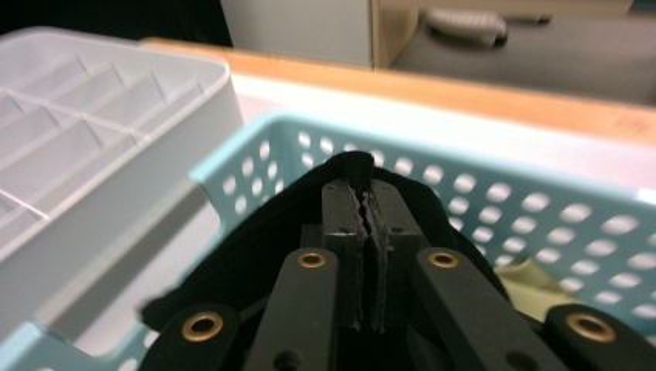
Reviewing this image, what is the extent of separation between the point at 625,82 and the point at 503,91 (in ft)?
4.507

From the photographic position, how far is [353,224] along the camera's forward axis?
0.271ft

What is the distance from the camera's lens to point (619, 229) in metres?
0.134

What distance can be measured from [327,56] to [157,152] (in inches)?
57.17

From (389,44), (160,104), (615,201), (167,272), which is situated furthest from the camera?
(389,44)

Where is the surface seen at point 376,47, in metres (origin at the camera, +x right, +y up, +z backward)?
(0.209, 0.582, -1.412)

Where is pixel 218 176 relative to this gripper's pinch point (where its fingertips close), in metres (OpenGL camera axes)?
(-0.064, 0.011, -0.058)

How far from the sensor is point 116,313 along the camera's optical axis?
13.9cm

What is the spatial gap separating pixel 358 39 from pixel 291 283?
1494 millimetres

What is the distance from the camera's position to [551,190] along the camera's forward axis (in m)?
0.138

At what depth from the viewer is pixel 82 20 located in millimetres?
1086

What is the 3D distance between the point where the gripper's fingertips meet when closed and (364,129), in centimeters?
7.2

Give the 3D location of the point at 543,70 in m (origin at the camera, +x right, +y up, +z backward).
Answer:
(0.916, 0.487, -1.409)

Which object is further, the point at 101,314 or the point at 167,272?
the point at 167,272

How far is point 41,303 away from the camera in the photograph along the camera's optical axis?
17.2 centimetres

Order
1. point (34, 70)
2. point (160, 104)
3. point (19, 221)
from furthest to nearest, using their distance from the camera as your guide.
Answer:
point (34, 70) → point (160, 104) → point (19, 221)

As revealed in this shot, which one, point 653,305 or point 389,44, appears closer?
point 653,305

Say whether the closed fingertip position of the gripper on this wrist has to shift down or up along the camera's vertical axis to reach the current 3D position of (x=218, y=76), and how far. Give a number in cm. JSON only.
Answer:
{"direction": "up", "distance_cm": 9.5}

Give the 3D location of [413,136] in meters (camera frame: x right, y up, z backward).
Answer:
(0.076, 0.043, -0.295)

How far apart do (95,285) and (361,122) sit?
0.245m

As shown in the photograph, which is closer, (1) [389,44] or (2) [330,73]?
(2) [330,73]

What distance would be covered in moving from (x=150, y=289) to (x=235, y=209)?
5.7cm

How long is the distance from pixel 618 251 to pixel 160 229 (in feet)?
0.645

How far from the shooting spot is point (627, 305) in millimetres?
155

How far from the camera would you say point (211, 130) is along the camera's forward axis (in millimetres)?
242

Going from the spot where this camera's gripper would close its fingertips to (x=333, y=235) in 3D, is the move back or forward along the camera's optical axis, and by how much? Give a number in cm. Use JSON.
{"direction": "back", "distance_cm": 3.4}

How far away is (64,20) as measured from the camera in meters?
1.046
